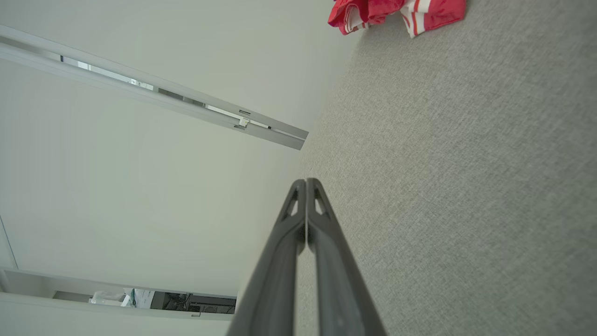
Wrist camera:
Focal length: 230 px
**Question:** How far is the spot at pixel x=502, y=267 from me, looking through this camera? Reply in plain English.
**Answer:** I'd estimate 12.2 cm.

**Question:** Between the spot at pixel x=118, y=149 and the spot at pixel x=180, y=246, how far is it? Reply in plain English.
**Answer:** Close to 50.0 cm.

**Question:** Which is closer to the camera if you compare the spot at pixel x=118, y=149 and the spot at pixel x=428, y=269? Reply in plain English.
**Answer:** I'd say the spot at pixel x=428, y=269.

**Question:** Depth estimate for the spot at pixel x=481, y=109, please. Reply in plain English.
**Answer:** Roughly 15.2 cm.

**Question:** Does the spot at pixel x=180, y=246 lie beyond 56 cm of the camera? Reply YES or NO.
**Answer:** YES

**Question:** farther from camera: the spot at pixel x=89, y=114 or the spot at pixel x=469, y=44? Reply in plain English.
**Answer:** The spot at pixel x=89, y=114 is further away.

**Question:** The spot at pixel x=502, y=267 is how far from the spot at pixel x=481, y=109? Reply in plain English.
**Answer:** approx 9.9 cm

